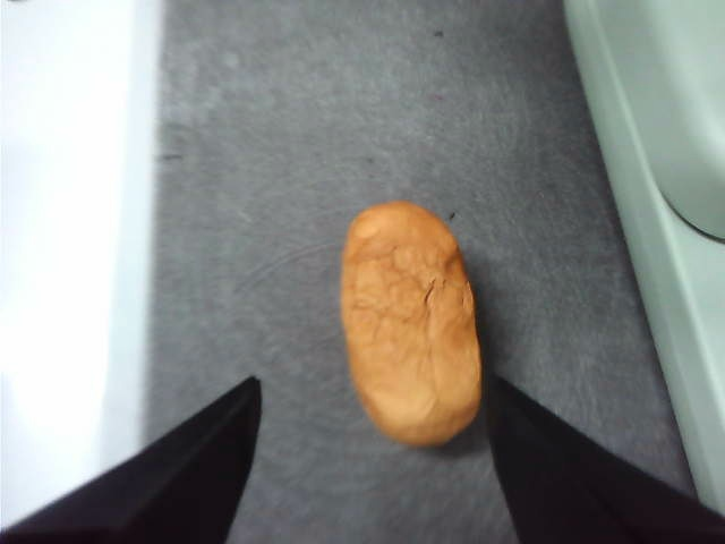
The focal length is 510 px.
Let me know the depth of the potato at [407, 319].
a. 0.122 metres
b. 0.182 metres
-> b
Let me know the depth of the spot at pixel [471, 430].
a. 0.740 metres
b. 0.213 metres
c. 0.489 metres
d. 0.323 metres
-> b
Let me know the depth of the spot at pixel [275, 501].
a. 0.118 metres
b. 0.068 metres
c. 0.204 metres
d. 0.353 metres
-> c
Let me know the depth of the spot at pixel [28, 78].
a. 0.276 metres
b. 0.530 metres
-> a
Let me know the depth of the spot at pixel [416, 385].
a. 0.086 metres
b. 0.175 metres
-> b
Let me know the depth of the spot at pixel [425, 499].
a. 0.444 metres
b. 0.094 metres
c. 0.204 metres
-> c
